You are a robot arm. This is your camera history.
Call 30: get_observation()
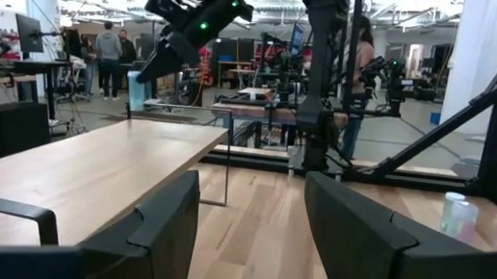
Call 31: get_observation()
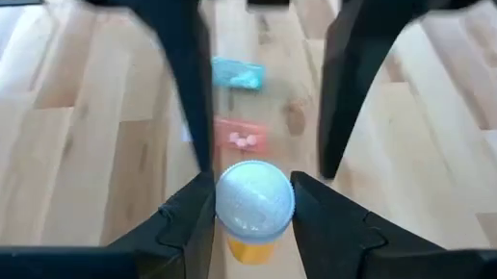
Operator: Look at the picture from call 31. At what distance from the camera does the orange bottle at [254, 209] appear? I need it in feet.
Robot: 0.3
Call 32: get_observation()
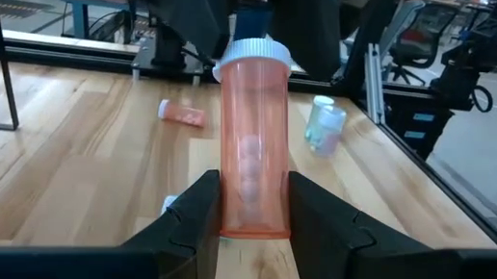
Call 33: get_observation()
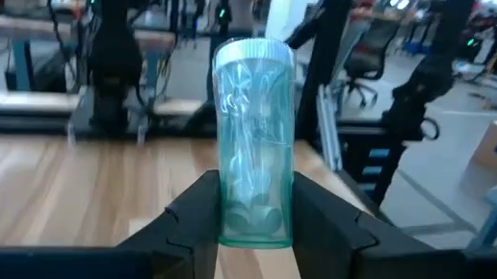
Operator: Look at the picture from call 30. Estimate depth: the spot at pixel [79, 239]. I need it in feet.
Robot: 0.7
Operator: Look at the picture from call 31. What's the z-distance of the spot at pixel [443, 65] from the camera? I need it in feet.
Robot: 1.0
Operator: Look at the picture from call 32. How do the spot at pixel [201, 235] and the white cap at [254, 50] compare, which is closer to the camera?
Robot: spot at pixel [201, 235]
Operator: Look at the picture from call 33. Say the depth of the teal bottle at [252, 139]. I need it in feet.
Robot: 0.3
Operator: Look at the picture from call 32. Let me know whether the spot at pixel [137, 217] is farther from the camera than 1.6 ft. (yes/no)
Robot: No.
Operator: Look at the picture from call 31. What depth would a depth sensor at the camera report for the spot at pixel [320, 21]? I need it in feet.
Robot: 1.1
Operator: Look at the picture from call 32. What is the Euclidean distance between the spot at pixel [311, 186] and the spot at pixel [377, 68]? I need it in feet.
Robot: 1.8
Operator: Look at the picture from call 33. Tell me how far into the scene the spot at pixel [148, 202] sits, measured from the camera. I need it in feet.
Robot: 1.2
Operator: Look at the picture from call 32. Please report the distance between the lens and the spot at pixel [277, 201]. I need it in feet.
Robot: 0.3
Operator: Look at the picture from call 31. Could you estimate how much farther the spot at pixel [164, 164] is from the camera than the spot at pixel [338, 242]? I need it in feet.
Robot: 0.6
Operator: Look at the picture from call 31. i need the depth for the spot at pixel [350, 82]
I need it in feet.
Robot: 0.4
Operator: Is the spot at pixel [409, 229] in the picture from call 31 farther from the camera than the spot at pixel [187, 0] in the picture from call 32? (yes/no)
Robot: Yes.
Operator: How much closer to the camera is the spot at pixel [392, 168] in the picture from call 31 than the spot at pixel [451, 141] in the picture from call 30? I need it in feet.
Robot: 11.2
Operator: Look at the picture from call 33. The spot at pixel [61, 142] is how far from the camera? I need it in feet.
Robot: 1.5
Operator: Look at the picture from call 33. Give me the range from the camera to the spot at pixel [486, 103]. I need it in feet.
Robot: 15.4
